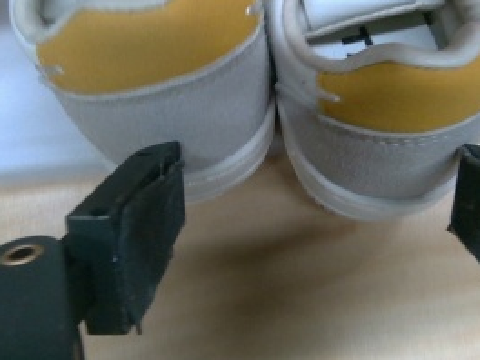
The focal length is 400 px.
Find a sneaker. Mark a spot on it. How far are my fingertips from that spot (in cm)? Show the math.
Where the fingertips would meet: pixel (313, 170), depth ~ 11.4 cm
Sneaker: pixel (137, 13), depth ~ 6.5 cm
Forward = object depth - fingertip depth = 6.5 - 11.4 = -4.9 cm
Right of the fingertips ~ -3.3 cm
Down from the fingertips ~ -2.9 cm
Distance = sqrt(forward**2 + right**2 + down**2) = sqrt((-4.9)**2 + (-3.3)**2 + (-2.9)**2) = 6.6 cm
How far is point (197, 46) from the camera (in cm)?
7.3
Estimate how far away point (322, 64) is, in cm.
8.1
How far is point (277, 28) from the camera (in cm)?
8.9
